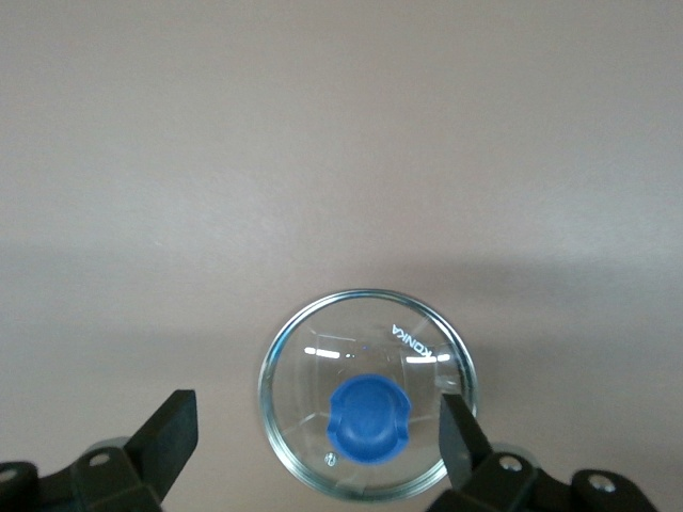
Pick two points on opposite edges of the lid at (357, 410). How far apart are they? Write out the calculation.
Physical size ≈ 17.5 cm
Edges: (319, 489), (412, 299)
Size in pixels = √((412 - 319)² + (489 - 299)²) = 212 px
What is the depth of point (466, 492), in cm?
8.8
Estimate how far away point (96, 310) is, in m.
0.344
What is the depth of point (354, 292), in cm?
33.5
